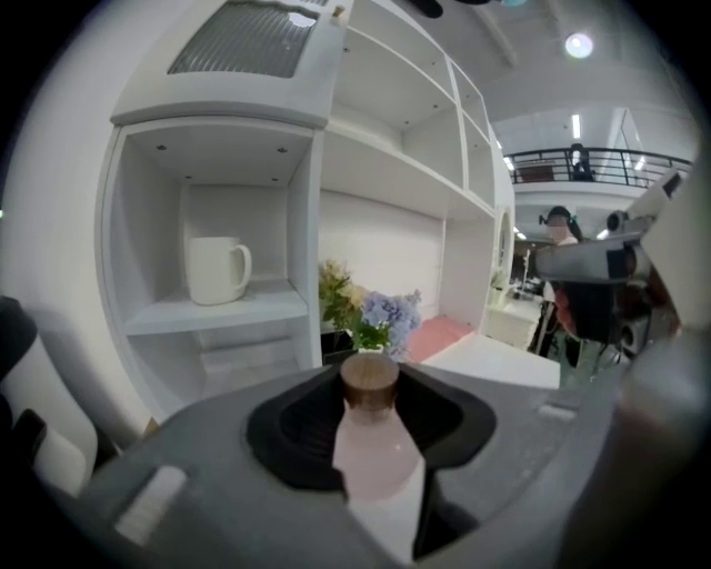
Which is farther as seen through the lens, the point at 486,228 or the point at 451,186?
the point at 486,228

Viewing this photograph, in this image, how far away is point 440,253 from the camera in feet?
2.531

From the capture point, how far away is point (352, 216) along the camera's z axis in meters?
0.501

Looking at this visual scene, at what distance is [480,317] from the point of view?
0.646 meters

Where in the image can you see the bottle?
(377, 449)

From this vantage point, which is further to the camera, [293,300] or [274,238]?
[274,238]

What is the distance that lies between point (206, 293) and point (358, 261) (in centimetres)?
42.3

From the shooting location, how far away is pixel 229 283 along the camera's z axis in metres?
0.199

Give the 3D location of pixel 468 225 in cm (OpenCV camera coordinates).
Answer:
(48.2, -25.9, 65.1)

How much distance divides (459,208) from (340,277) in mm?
475

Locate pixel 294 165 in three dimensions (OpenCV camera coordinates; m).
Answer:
(-0.118, -0.213, 0.254)

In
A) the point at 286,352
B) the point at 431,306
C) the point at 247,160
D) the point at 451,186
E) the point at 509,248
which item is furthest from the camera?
the point at 509,248

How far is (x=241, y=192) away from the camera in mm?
322

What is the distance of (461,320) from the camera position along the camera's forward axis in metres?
0.719

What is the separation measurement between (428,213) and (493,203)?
0.910ft

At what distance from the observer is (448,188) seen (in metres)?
0.361

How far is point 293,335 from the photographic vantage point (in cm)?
39.2

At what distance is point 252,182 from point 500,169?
2.068 meters
